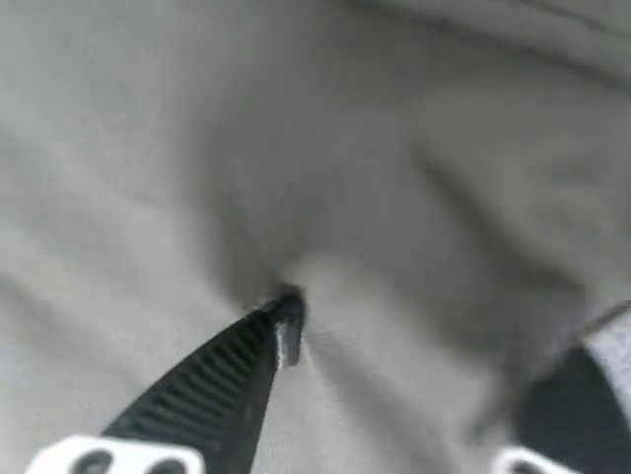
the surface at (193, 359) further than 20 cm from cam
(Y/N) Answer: N
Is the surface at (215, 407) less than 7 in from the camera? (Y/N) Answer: Y
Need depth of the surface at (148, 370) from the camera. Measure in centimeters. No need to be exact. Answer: 16 cm
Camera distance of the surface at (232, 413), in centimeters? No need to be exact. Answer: 9 cm
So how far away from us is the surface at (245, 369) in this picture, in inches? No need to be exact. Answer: 4 in
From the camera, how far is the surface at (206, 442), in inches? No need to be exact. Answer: 3 in
